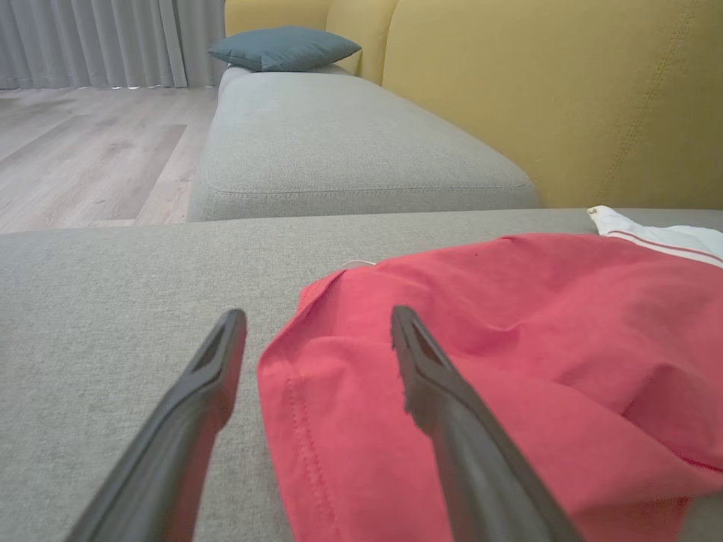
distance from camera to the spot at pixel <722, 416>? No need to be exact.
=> 6 in
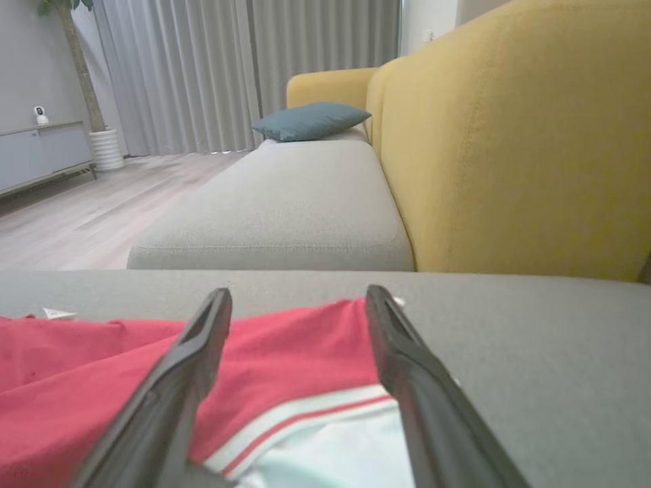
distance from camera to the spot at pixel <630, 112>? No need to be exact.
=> 16 in
